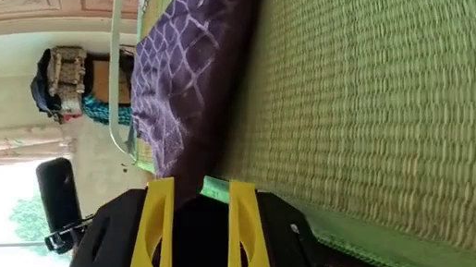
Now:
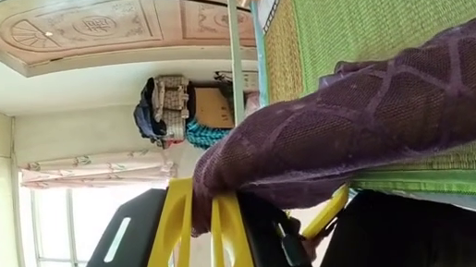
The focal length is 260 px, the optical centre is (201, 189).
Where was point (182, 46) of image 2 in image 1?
[80, 17]
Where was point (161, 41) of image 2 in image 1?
[58, 10]
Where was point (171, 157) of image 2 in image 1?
[70, 132]
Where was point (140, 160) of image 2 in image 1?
[37, 135]
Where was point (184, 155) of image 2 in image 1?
[84, 130]
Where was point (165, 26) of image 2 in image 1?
out of view
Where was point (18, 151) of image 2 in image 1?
out of view
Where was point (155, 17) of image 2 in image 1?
out of view
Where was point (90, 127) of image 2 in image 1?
out of view
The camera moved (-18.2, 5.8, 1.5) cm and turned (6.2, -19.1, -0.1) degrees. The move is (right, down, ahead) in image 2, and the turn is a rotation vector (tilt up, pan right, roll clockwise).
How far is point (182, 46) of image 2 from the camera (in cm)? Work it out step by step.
Match in image 1: (80, 17)
Lens distortion: too large to triangulate
Depth ≈ 233.9 cm
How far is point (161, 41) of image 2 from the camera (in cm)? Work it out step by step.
Match in image 1: (58, 10)
Lens distortion: too large to triangulate
Depth ≈ 220.5 cm
